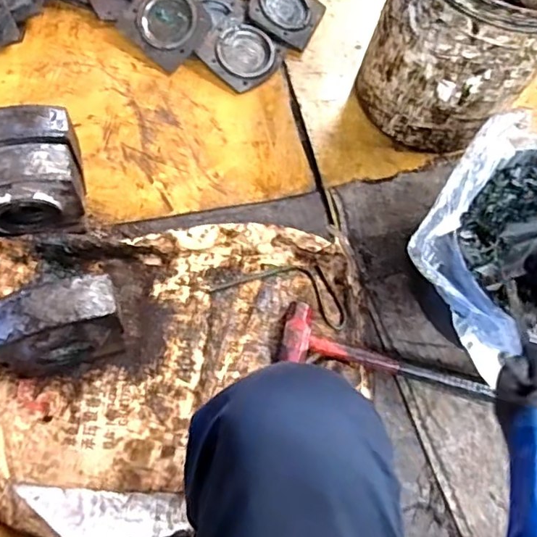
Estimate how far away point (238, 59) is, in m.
1.001
